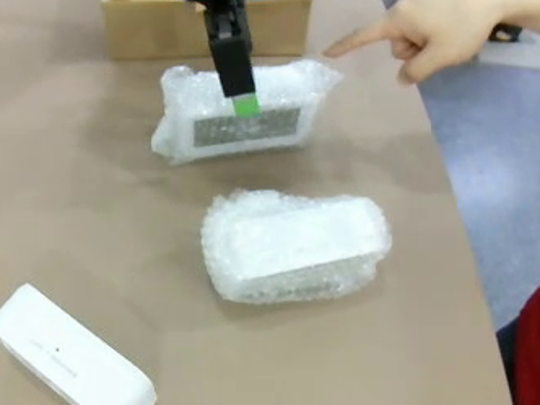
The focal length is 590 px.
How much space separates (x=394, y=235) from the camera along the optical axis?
1.912 feet

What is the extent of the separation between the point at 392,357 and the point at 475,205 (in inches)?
55.72

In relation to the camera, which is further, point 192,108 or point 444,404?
point 192,108

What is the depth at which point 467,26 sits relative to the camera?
505mm

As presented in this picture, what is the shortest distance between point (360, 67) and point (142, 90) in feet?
0.894

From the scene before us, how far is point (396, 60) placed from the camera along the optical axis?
0.750 metres

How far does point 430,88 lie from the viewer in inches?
82.97

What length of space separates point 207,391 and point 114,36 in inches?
17.01

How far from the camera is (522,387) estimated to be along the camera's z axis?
0.661m

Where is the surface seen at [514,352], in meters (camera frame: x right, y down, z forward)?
(0.331, 0.193, 0.731)

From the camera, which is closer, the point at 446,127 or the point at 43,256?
the point at 43,256

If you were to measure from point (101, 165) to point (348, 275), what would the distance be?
0.282m

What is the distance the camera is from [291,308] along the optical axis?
0.523 m

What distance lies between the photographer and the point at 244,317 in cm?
51.3

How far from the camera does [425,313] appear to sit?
533mm

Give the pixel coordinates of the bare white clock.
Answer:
(72,361)

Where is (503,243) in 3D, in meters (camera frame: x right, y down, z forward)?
(0.721, 0.113, 1.731)

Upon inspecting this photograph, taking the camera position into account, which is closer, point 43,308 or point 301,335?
point 43,308
